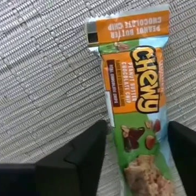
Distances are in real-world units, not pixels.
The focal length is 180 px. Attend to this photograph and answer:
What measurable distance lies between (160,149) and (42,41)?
0.287 feet

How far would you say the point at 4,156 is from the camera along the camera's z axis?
0.382 feet

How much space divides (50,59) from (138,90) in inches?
2.08

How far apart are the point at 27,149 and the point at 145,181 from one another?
7.3cm

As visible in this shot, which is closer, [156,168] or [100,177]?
[156,168]

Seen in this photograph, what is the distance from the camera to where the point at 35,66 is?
106mm

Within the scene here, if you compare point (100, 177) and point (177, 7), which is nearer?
point (177, 7)

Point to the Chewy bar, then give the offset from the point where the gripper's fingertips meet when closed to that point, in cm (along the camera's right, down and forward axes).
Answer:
[136,109], offset (-0.6, -1.4, -1.7)

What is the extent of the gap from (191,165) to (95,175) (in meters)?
0.044

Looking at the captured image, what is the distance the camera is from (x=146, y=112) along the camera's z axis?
89 mm

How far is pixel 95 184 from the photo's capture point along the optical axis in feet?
0.269

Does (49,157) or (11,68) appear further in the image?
(11,68)

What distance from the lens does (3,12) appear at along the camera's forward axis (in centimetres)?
10.1

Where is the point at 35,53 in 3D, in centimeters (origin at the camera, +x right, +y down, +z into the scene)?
(-3.4, -2.5, 10.5)

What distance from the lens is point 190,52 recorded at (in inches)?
3.80

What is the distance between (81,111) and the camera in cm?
11.0

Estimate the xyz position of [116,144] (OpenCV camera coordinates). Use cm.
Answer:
(1.0, 2.5, 9.3)

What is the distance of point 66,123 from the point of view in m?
0.111
